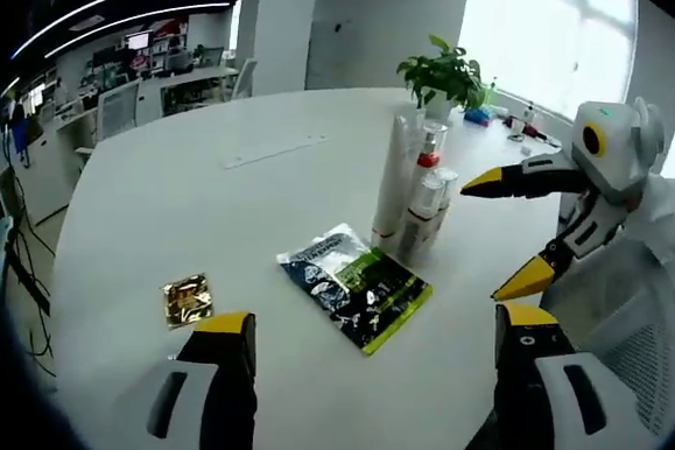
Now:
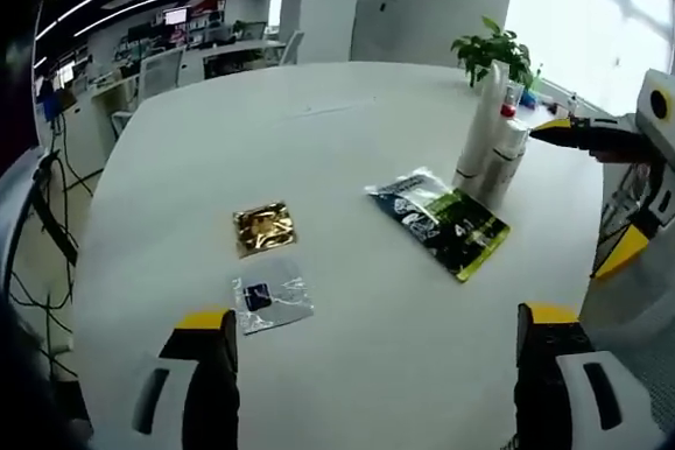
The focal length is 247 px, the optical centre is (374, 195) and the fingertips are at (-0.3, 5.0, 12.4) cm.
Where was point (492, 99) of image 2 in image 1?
[402, 155]
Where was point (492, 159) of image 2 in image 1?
[407, 218]
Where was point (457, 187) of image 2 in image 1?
[376, 245]
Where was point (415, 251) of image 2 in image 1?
[322, 323]
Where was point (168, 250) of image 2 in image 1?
[115, 319]
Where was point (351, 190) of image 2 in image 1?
[268, 257]
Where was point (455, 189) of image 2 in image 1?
[374, 248]
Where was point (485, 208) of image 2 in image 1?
[405, 267]
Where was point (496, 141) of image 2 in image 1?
[410, 199]
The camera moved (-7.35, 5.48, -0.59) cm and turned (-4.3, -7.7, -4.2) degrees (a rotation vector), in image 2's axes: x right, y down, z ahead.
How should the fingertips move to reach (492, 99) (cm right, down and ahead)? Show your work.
Match in image 1: (402, 155)
Lens distortion: too large to triangulate
Depth by eye ~ 24.5 cm
Right of the camera ~ 13.6 cm
Down from the camera ~ -11.0 cm
From the fingertips = (right, down, depth) - fingertips = (13.6, -11.0, 24.5) - (-0.3, 5.0, 12.4) = (13.9, -16.0, 12.1) cm
Would closing now pinch that exact spot? no
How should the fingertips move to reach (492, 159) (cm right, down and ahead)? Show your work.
Match in image 1: (407, 218)
Lens distortion: too large to triangulate
Depth by eye ~ 28.2 cm
Right of the camera ~ 14.8 cm
Down from the camera ~ -4.6 cm
From the fingertips = (right, down, depth) - fingertips = (14.8, -4.6, 28.2) - (-0.3, 5.0, 12.4) = (15.1, -9.6, 15.8) cm
Would closing now pinch that exact spot? no
